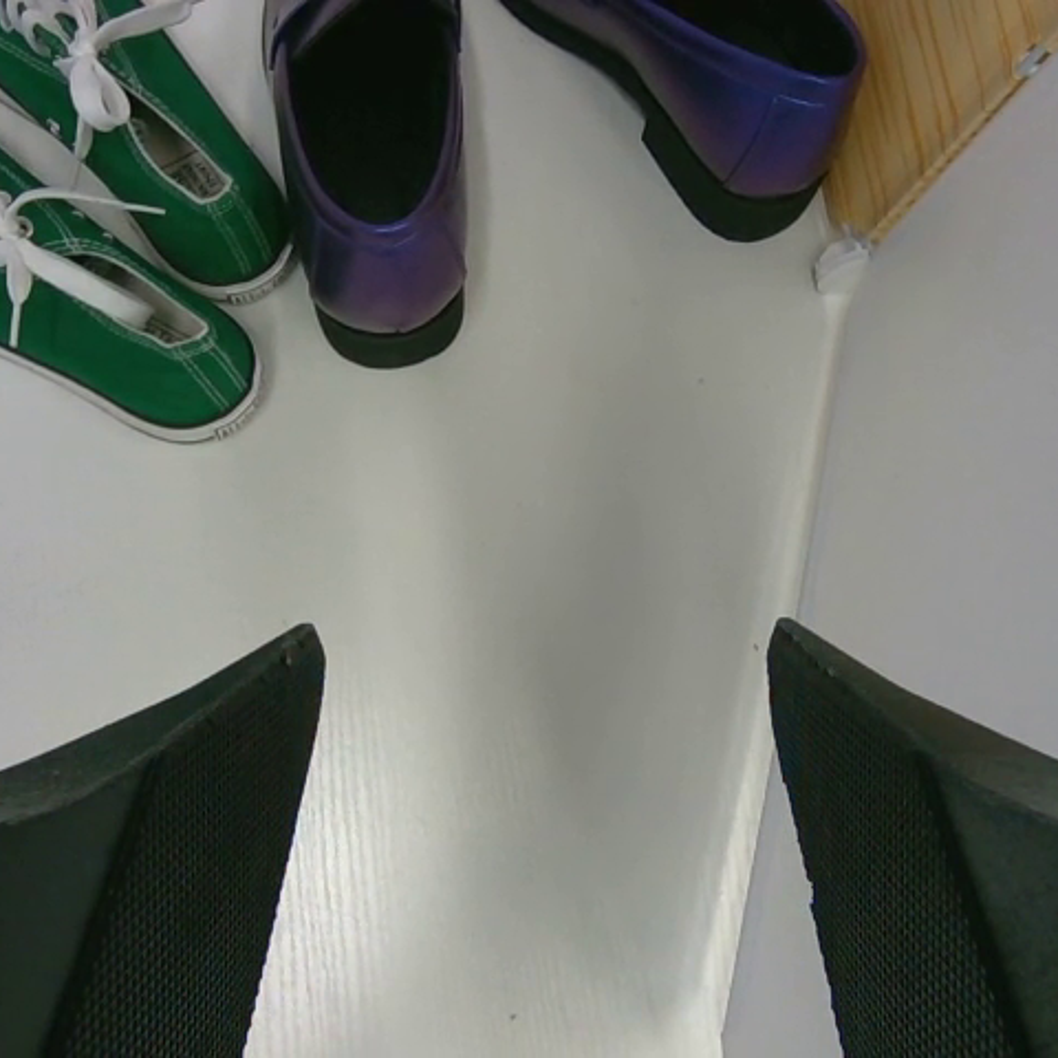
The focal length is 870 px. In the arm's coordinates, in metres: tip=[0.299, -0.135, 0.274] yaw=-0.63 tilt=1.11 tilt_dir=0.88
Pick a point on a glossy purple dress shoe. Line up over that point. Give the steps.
Glossy purple dress shoe: at (366, 82)
Spot straight below the gripper: (477, 699)
Gap right in the image ≈ -0.057 m
Gap up in the image ≈ 0.269 m
Image right, in the arm's axes = (cos(yaw), sin(yaw)) = (cos(-0.63), sin(-0.63)) = (0.808, -0.589)
Image up, in the arm's axes = (-sin(yaw), cos(yaw)) = (0.589, 0.808)
Move = gap right × image right + gap up × image up = -0.057 × (0.808, -0.589) + 0.269 × (0.589, 0.808) = (0.112, 0.251) m
Goal = tip + move = (0.299, -0.135) + (0.112, 0.251) = (0.411, 0.116) m
Distance to move = √(0.112² + 0.251²) = 0.275 m
Already lined up (within 0.02 m)? 0.275 ≥ 0.02, so no
